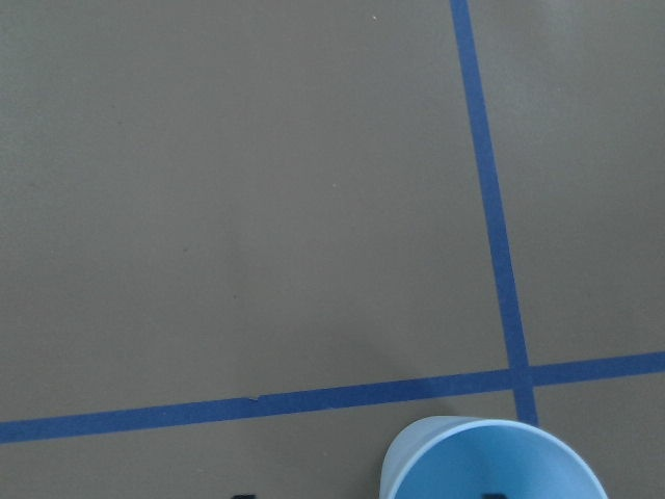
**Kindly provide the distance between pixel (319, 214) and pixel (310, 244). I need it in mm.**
~17 mm

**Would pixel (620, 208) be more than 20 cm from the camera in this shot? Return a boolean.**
true

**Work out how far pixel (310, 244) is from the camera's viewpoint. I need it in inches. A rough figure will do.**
~10 in

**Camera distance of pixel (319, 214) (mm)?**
~259 mm

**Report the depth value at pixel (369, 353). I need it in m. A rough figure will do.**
~0.25 m

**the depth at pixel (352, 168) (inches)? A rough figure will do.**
~10 in

